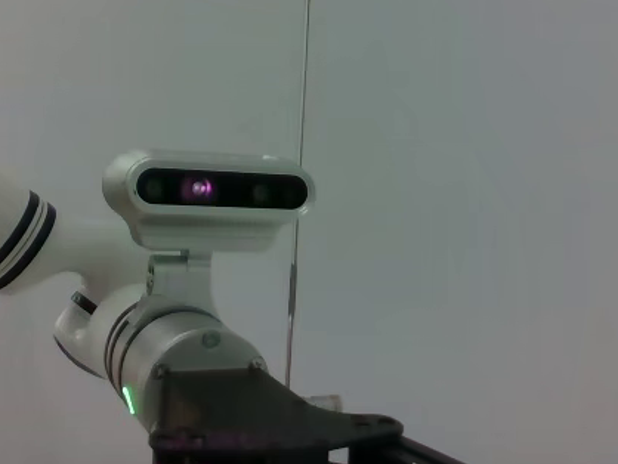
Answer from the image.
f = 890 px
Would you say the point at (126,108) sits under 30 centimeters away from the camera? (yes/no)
no
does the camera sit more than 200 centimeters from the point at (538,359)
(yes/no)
no
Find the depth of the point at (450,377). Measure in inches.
It's roughly 30.2 inches from the lens.
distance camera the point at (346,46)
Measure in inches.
Maybe 28.6 inches.
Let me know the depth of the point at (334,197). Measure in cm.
Roughly 73.9 centimeters from the viewpoint.
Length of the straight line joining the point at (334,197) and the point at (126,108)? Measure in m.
Close to 0.184 meters.
